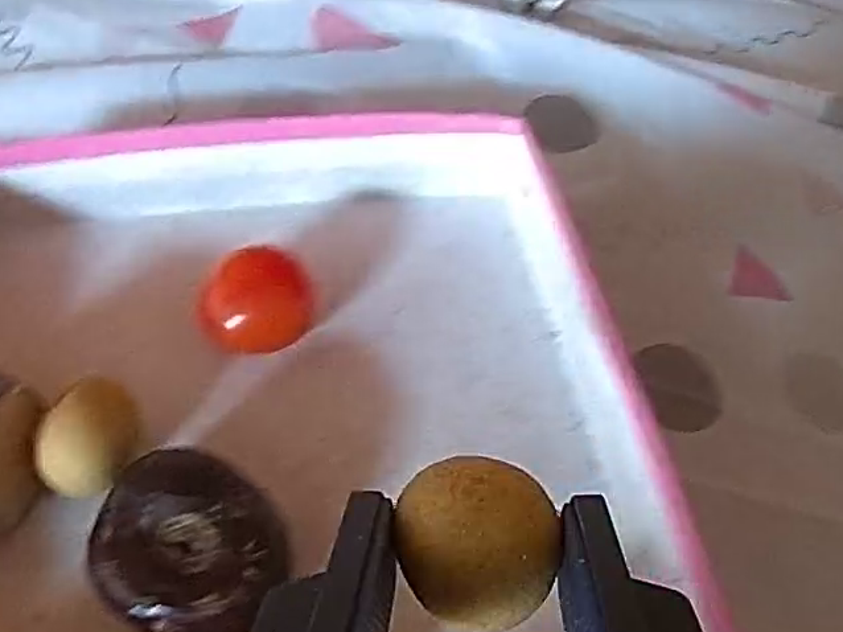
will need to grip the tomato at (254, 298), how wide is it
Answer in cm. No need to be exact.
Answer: 3
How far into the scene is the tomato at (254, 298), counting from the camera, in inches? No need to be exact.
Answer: 8
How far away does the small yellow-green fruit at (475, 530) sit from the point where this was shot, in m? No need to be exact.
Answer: 0.11
